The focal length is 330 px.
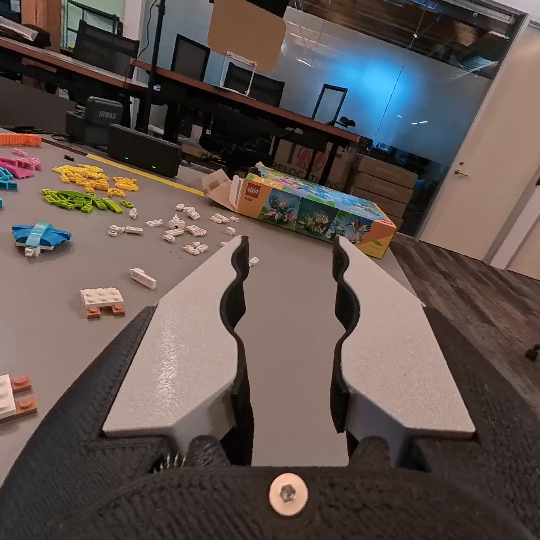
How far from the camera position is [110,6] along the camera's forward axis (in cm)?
390.1

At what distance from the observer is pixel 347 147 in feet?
12.550

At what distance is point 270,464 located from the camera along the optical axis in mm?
174

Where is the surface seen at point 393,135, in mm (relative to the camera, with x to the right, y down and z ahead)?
(1445, -1564, 3681)

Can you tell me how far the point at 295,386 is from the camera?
229 millimetres

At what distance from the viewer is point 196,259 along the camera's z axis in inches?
14.22

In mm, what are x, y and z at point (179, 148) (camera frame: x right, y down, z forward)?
(-163, -223, 609)

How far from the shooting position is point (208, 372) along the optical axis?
0.076 metres

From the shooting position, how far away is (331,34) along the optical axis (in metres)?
3.430

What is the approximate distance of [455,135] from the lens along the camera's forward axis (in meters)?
3.541

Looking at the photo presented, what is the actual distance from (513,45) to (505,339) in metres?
2.963

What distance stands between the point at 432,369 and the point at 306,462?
0.138 meters

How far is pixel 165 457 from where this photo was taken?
0.209ft

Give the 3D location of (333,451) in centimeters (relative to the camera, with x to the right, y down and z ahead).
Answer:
(3.8, 10.7, 19.1)
